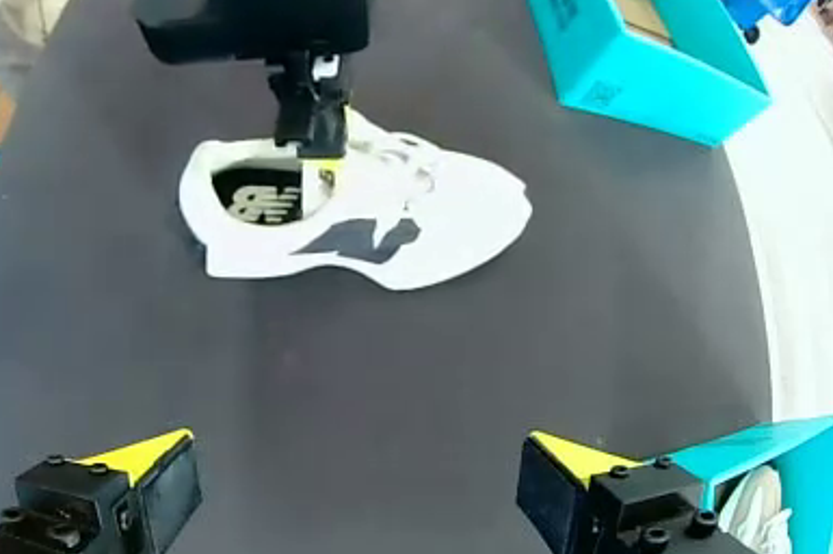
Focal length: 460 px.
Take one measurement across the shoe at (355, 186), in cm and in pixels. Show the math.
Actual size ≈ 12.2 cm
Edge pixels: (350, 270), (360, 115)
Size in pixels = √((360 − 350)² + (270 − 115)²) = 155 px
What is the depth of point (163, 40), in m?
0.17
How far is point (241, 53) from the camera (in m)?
0.18
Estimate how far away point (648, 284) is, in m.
0.43
